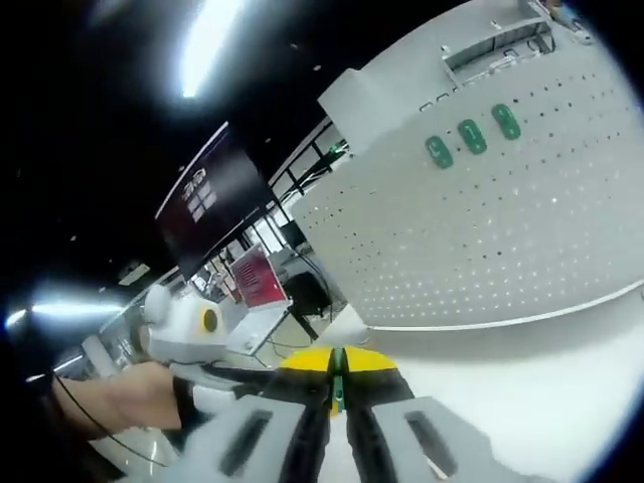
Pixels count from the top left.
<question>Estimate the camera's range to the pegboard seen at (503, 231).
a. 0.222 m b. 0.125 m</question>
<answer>a</answer>
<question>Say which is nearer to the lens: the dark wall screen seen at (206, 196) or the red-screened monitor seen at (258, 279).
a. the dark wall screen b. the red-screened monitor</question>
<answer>a</answer>
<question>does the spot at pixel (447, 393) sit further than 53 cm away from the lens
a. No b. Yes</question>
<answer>a</answer>
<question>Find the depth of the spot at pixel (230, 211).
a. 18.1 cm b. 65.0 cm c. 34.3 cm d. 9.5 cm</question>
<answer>b</answer>
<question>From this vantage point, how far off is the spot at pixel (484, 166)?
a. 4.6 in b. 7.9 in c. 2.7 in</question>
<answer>b</answer>
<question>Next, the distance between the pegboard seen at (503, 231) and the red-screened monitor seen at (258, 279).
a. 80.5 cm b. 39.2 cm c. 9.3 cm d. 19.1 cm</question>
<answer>a</answer>
